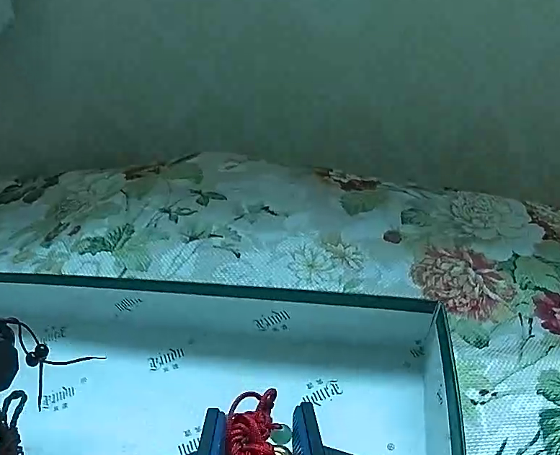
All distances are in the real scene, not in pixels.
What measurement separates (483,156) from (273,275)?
0.914ft

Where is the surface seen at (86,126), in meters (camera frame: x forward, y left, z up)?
(0.427, 0.199, 0.113)

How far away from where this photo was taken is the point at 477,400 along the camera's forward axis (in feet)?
0.60

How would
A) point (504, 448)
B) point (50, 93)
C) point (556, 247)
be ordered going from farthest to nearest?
point (50, 93) > point (556, 247) > point (504, 448)

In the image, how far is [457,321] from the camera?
0.24m

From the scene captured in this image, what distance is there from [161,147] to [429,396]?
35.8 cm

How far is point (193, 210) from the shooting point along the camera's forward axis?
0.31 meters

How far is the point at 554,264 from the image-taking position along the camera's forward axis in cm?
28.8

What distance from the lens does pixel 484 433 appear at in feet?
0.56

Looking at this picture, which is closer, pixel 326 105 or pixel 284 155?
pixel 326 105

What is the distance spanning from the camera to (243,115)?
1.374 ft

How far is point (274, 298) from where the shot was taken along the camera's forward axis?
0.20 m

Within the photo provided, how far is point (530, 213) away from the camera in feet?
1.11

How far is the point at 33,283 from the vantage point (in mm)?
211

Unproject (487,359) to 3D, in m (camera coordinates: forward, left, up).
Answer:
(0.205, -0.109, -0.064)

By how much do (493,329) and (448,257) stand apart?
0.223 ft

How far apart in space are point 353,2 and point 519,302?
0.27 metres

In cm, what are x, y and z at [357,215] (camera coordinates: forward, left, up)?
(31.2, -5.5, 1.0)

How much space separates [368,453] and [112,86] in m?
0.40

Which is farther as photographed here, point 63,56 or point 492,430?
point 63,56

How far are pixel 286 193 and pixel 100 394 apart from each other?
194 mm

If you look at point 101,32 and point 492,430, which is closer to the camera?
point 492,430

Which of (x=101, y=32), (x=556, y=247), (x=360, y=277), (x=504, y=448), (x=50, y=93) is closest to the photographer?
(x=504, y=448)
